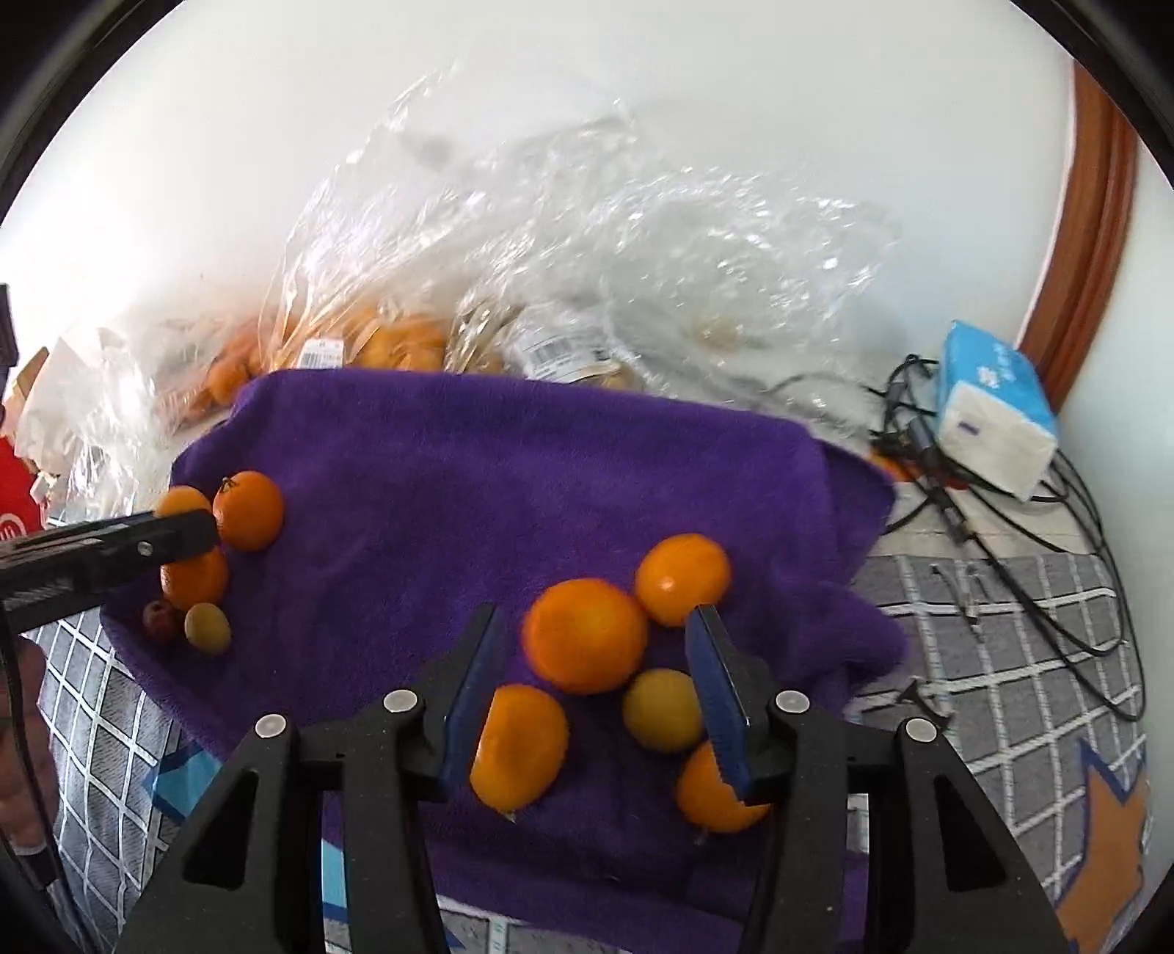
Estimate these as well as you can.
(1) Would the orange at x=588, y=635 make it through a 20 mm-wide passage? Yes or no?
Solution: no
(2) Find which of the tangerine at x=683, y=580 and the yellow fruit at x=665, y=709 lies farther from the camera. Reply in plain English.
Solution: The tangerine is farther.
